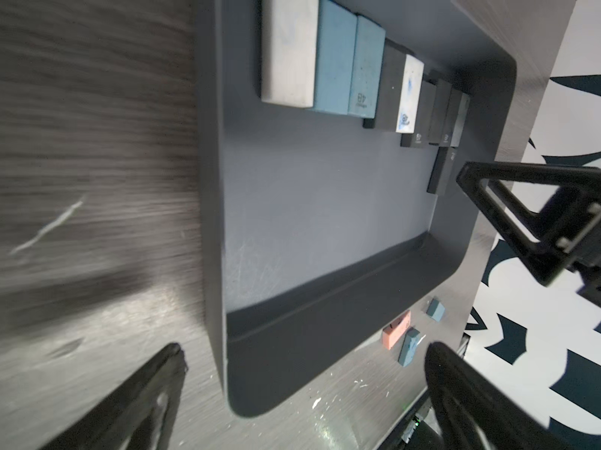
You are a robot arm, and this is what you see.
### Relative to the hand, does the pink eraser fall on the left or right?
right

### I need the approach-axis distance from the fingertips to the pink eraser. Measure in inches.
5.9 inches

